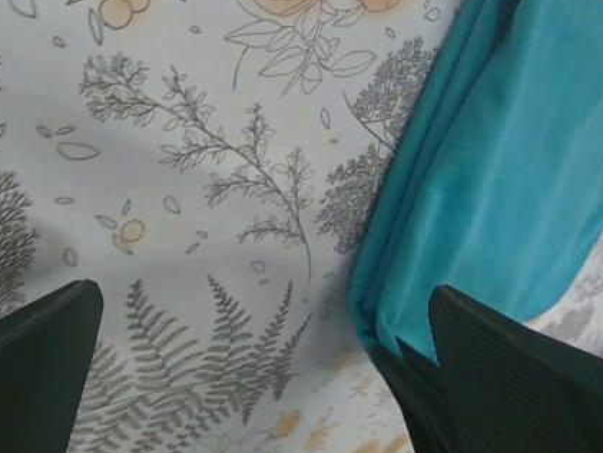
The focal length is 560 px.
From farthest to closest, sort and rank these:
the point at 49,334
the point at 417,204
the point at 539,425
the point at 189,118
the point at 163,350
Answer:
1. the point at 417,204
2. the point at 163,350
3. the point at 189,118
4. the point at 49,334
5. the point at 539,425

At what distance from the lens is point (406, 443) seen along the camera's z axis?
1.372 feet

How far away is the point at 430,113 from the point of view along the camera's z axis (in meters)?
0.22

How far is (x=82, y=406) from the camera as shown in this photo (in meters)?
0.18

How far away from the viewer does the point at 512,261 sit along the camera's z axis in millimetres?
286

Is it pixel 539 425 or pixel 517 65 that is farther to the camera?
pixel 517 65

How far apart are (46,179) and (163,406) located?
11.0 cm

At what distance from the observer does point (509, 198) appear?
0.25m

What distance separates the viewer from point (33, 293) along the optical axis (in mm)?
151

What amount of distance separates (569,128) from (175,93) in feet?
0.61

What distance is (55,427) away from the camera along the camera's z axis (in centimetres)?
11.6

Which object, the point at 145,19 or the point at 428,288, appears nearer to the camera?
the point at 145,19

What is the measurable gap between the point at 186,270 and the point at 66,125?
0.220ft

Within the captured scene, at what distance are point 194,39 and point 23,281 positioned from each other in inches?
3.13

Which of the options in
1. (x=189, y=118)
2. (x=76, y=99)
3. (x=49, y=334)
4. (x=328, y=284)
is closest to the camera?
(x=49, y=334)

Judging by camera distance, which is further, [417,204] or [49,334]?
[417,204]

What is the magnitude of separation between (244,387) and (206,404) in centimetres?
1.9

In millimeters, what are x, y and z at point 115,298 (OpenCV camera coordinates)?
(-58, 22, 171)

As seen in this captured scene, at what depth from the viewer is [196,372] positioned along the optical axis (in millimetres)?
215

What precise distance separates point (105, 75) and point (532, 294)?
0.28 m

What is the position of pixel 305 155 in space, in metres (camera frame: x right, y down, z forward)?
(0.001, -0.025, 0.197)

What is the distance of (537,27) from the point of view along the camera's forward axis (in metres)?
0.20

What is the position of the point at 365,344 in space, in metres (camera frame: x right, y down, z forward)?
(0.028, 0.052, 0.249)
